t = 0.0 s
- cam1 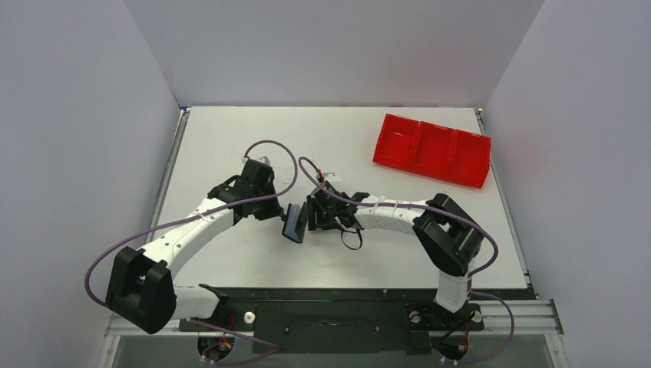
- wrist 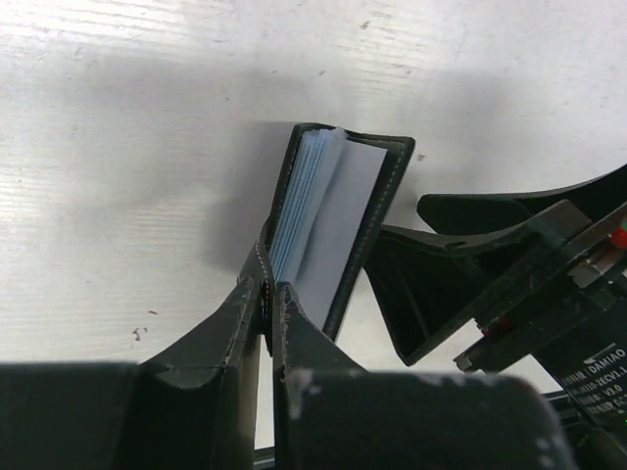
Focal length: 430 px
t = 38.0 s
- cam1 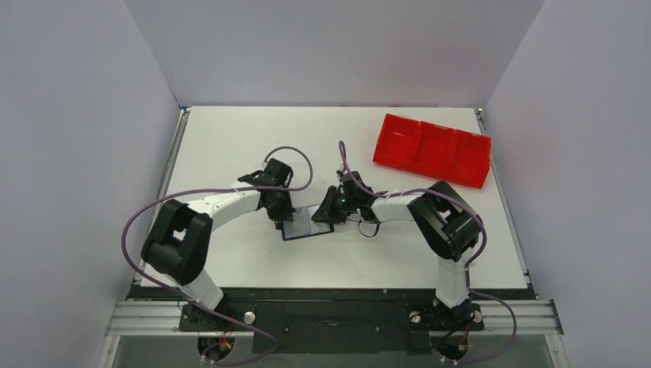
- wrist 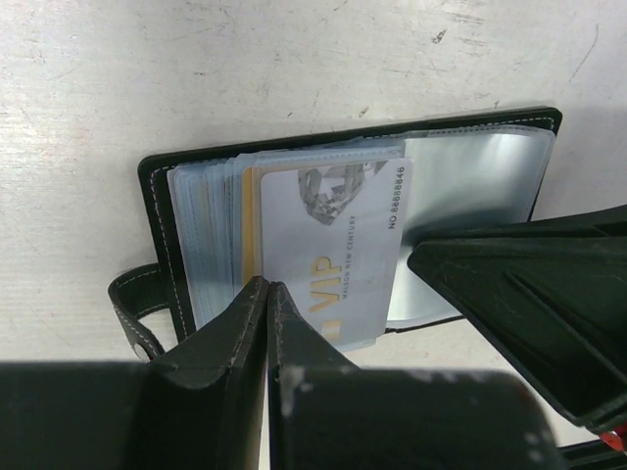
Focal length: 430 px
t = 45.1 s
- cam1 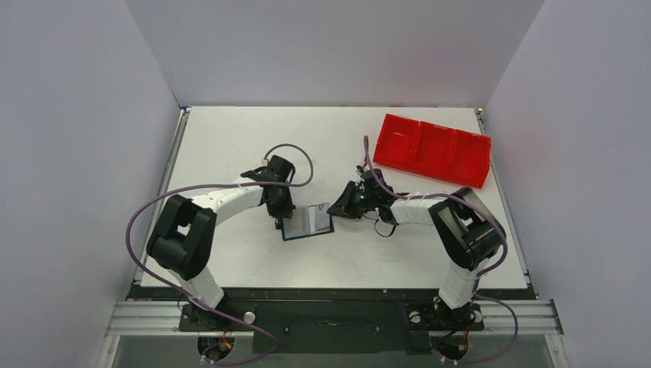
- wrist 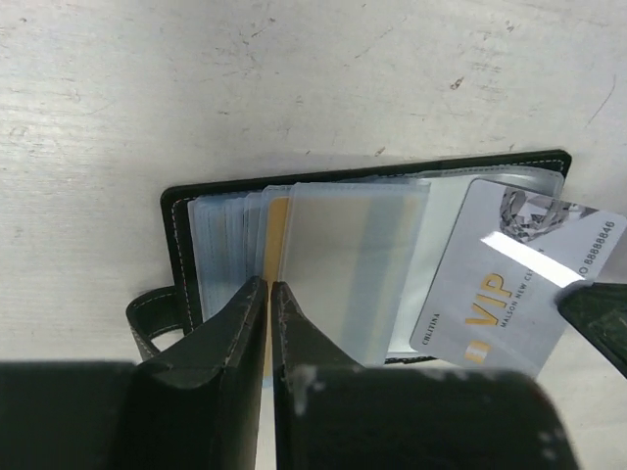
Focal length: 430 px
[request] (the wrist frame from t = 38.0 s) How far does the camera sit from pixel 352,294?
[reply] The estimated depth of pixel 352,294 from the camera is 0.17 m.
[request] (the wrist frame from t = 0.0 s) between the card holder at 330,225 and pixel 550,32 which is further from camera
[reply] Between the card holder at 330,225 and pixel 550,32, the one lying at greater depth is pixel 550,32.
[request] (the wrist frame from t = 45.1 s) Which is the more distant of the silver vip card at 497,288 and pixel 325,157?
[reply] Given the silver vip card at 497,288 and pixel 325,157, the farther one from the lens is the silver vip card at 497,288.
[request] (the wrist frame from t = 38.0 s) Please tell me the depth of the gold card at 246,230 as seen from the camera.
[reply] The z-distance from the camera to the gold card at 246,230 is 0.14 m.
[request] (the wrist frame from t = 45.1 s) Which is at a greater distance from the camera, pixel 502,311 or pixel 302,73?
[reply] Of pixel 502,311 and pixel 302,73, the one sitting further away is pixel 502,311.
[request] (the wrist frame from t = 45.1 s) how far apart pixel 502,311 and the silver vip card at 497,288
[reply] Between pixel 502,311 and the silver vip card at 497,288, the distance is 0.01 m.
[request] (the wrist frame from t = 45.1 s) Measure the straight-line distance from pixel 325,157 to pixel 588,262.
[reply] The actual distance between pixel 325,157 and pixel 588,262 is close to 0.11 m.
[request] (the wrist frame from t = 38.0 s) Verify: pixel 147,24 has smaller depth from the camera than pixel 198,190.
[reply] yes
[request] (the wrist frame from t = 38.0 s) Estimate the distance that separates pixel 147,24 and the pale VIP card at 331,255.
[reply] The 3D distance between pixel 147,24 and the pale VIP card at 331,255 comes to 0.09 m.
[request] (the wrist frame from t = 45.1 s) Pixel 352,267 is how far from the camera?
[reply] The distance between the lens and pixel 352,267 is 0.17 m.
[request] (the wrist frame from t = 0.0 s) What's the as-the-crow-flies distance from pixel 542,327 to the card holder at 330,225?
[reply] The estimated distance from the card holder at 330,225 to pixel 542,327 is 0.09 m.
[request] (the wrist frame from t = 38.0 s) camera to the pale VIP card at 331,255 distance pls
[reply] By my estimate, the pale VIP card at 331,255 is 0.16 m from the camera.
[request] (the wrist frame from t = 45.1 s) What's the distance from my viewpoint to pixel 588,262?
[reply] The depth of pixel 588,262 is 0.16 m.
